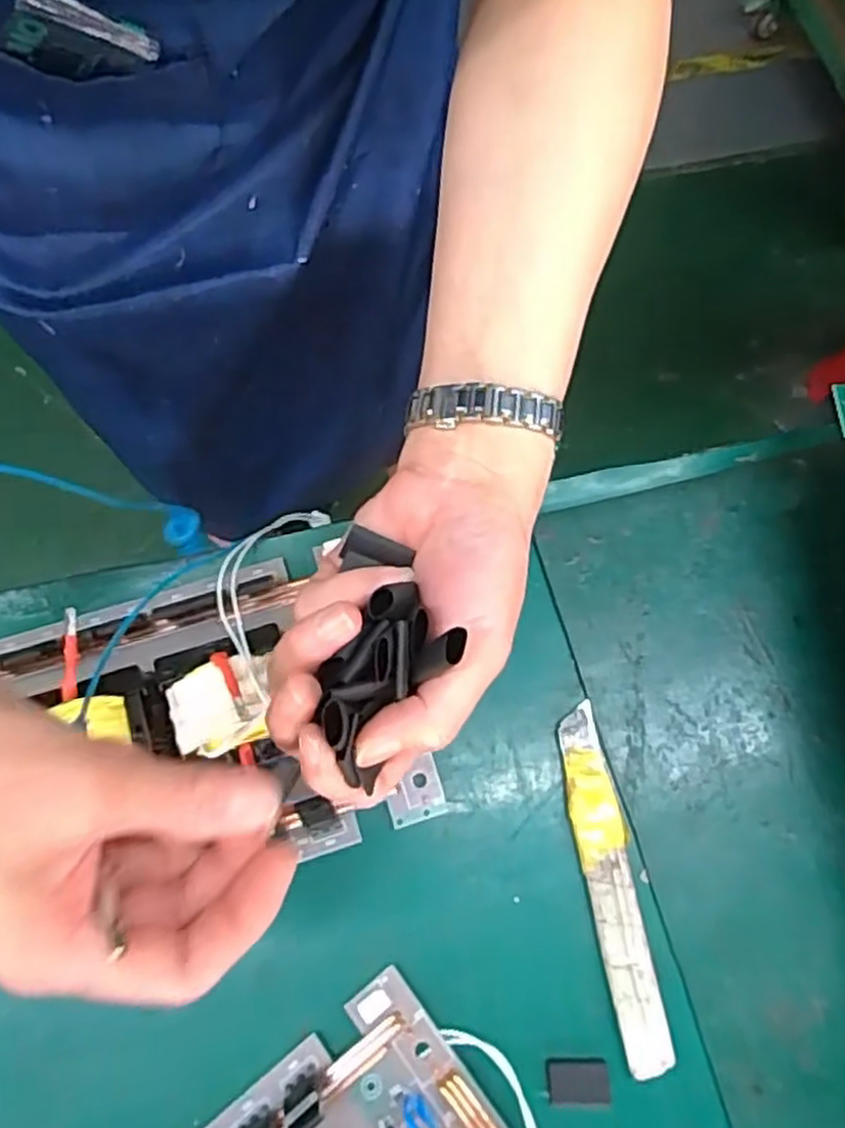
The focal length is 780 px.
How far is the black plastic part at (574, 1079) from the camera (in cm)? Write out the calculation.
Opposite edges: (546, 1082), (610, 1082)
True span ≈ 2.6 cm
Span in pixels = 610 - 546 = 64 px
Depth = focal length * true span / span in pixels = 780 * 2.6 / 64 = 31.7 cm
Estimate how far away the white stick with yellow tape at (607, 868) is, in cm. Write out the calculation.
Opposite edges: (571, 710), (657, 1077)
True span ≈ 16.8 cm
Span in pixels = sqrt((657 - 571)^2 + (1077 - 710)^2) = 377 px
Depth = focal length * true span / span in pixels = 780 * 16.8 / 377 = 34.8 cm
